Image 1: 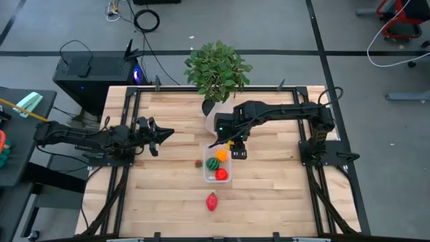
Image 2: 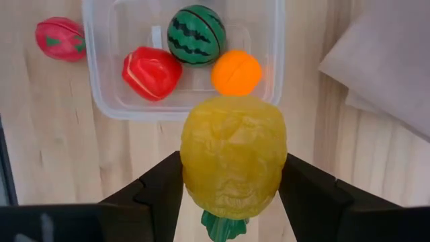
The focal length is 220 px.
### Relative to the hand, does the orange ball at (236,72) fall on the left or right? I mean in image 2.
right

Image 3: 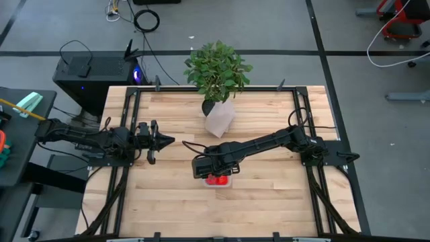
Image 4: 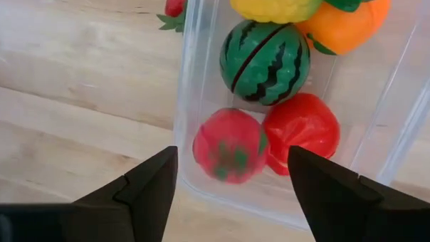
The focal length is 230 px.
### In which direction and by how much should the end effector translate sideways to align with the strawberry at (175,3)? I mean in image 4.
3.9 cm left

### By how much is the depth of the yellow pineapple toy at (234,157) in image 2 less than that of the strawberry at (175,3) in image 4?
8.7 cm

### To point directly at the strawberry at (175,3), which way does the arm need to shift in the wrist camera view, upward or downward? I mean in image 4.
up

